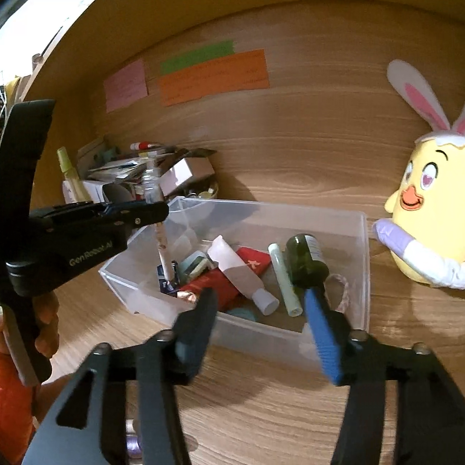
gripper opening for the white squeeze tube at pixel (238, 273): 3 centimetres
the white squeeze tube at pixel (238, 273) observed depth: 26 centimetres
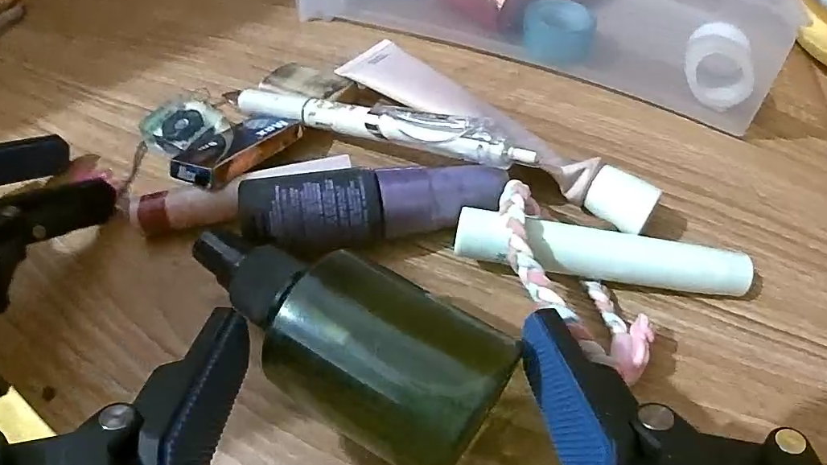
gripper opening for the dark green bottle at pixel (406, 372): 4 centimetres
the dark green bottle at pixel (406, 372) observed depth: 10 centimetres
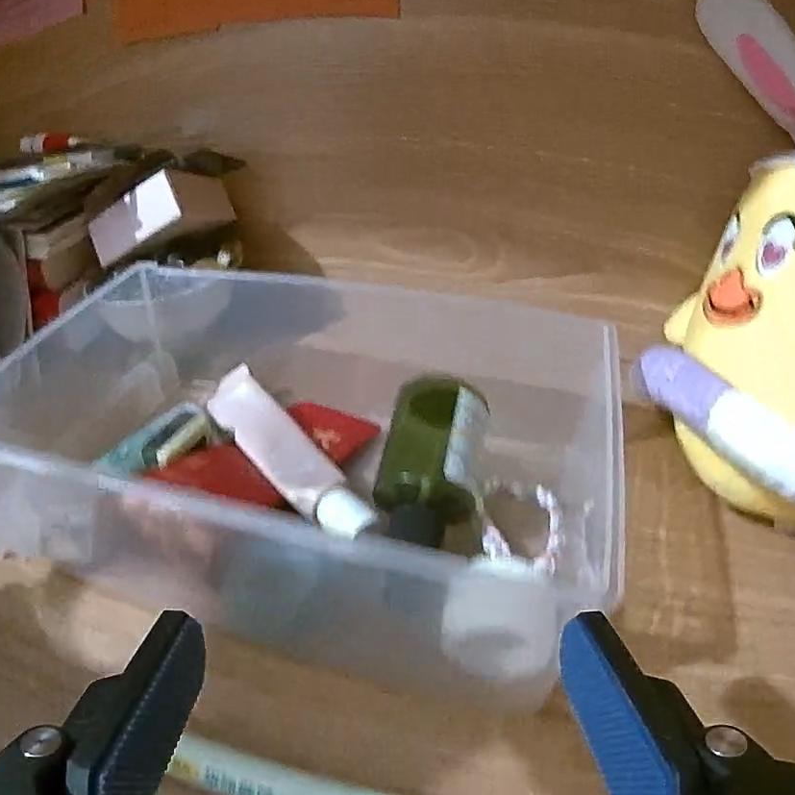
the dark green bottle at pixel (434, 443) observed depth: 23 centimetres
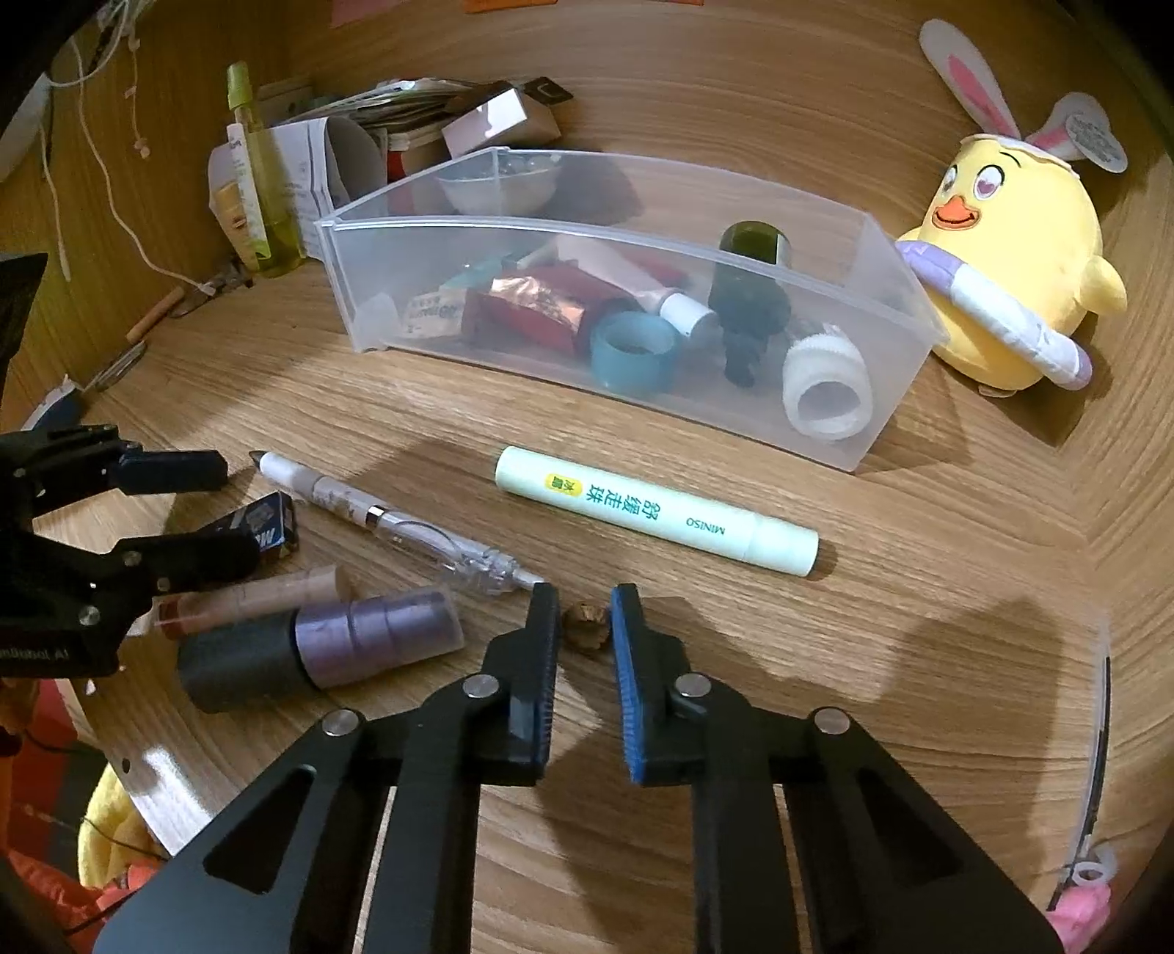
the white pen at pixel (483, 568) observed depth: 13 centimetres
